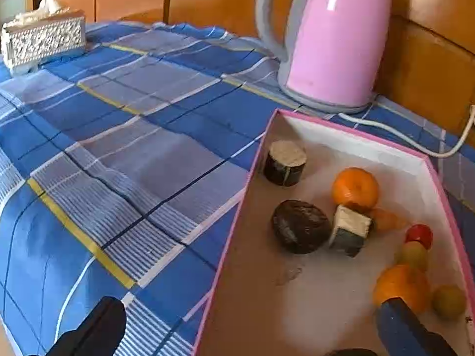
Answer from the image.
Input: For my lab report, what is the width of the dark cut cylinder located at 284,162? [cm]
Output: 3.4cm
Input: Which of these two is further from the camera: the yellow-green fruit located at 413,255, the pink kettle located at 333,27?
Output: the pink kettle
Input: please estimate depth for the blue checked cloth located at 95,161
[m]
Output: 0.261m
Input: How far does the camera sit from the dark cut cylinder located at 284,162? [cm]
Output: 25.6cm
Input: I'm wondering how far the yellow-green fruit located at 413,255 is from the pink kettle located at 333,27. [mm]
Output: 291mm
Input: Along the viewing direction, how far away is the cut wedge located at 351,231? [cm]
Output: 20.7cm
